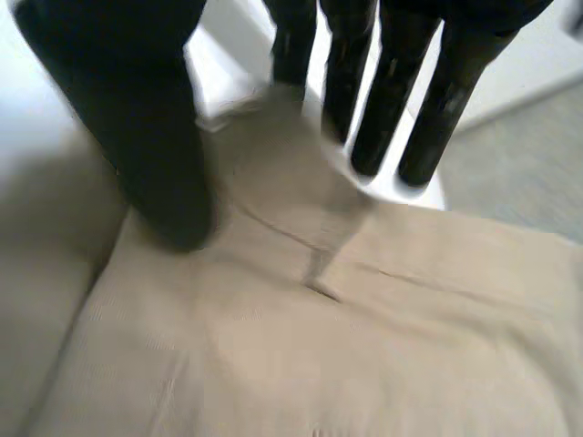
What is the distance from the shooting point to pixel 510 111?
0.774 m

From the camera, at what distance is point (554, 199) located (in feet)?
2.083

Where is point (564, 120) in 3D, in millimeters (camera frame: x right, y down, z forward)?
(536, -184, 689)

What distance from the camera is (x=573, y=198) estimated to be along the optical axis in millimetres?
617

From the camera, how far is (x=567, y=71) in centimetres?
70.1

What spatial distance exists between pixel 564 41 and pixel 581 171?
0.838 feet

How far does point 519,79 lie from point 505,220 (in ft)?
1.009

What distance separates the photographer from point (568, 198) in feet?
2.036

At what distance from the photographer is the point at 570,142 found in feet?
2.175

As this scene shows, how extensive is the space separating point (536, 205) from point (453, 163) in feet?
0.664

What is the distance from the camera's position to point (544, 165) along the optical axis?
674 millimetres

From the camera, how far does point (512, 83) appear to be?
29.48 inches

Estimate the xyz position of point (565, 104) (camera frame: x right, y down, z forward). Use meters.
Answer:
(0.548, -0.221, 0.703)

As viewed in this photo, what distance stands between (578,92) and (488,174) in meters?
0.222

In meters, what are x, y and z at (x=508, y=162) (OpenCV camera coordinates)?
(0.448, -0.108, 0.723)

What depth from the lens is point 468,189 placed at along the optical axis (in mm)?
753
